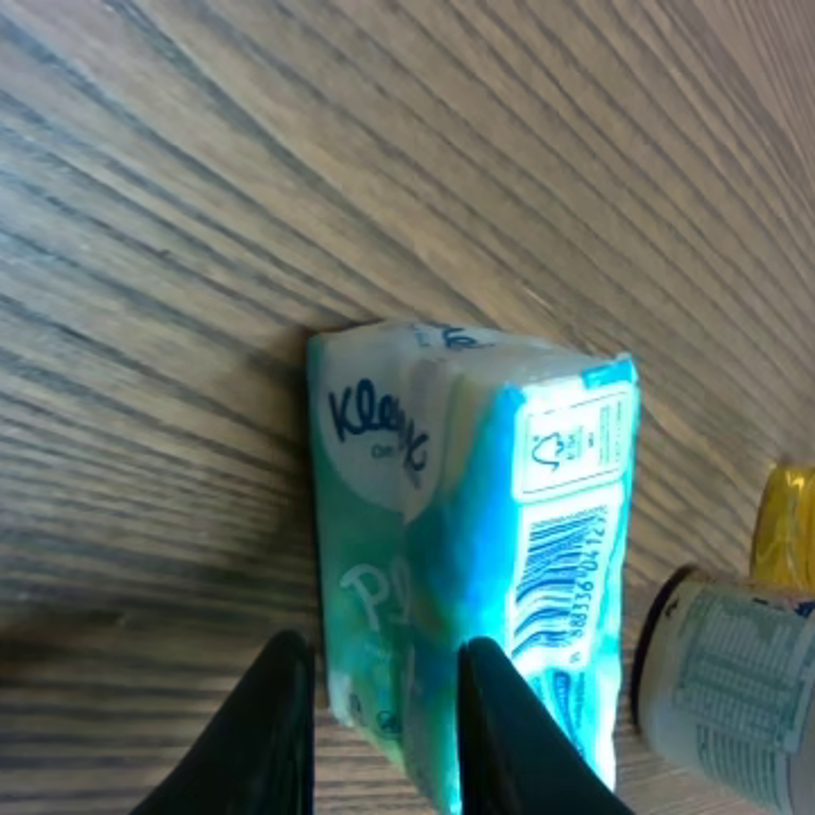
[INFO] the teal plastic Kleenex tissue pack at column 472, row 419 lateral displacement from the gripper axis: right 0.8 cm
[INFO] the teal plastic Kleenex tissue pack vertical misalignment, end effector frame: up 3.1 cm
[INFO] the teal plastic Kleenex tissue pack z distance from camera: 9.1 cm
